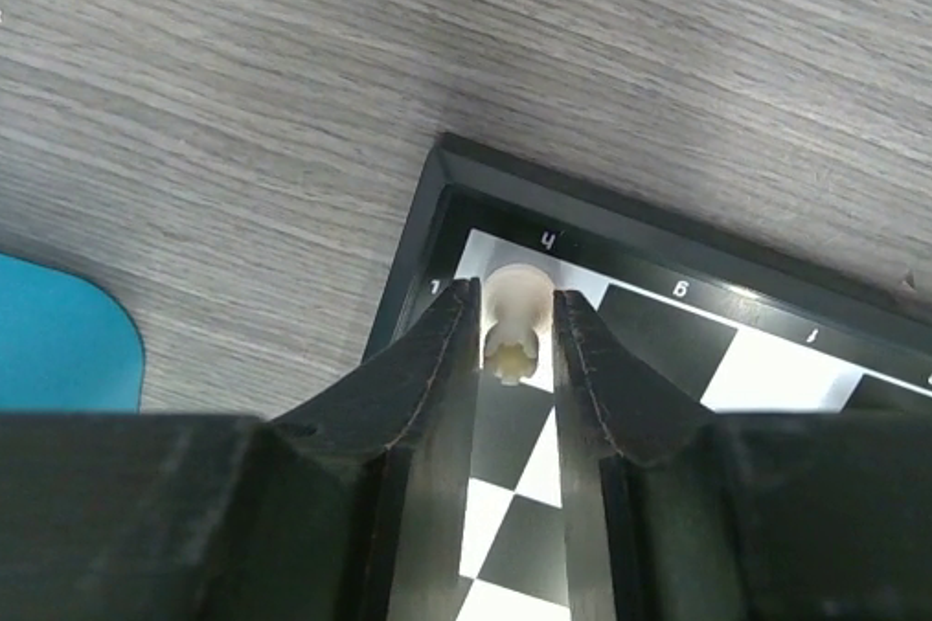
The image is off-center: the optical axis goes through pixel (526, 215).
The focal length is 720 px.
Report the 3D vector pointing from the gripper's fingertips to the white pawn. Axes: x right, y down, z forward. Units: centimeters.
(0.1, -0.2, 0.5)

